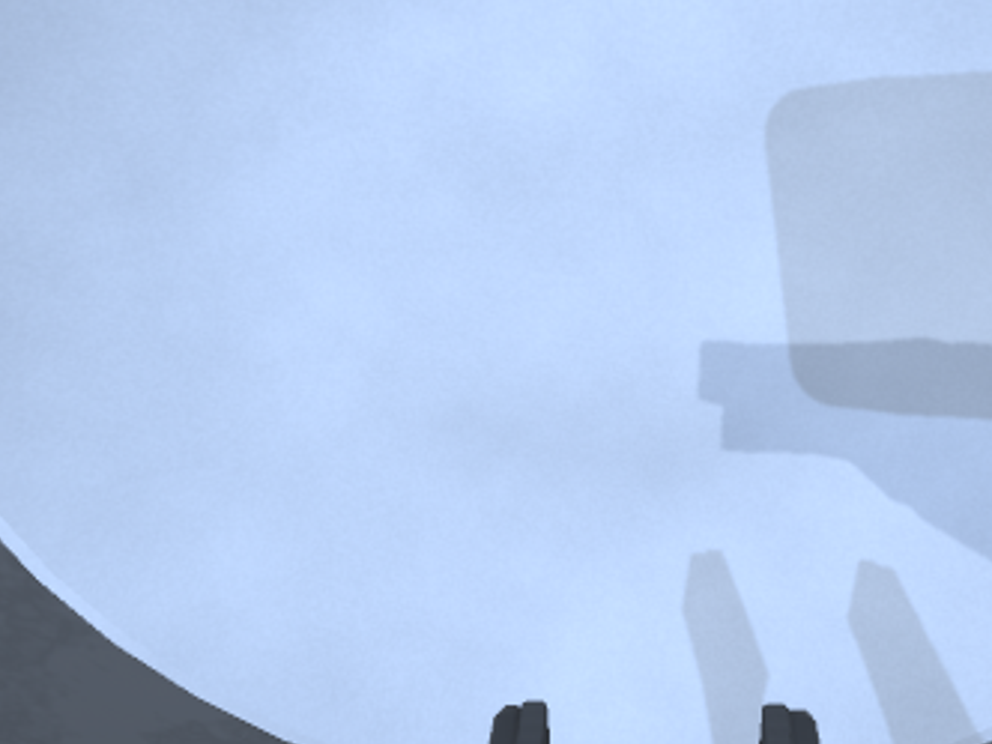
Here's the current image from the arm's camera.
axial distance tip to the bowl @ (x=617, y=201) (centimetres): 6.6
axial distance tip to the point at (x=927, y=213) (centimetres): 6.4
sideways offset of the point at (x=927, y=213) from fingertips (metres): 0.038 to the right
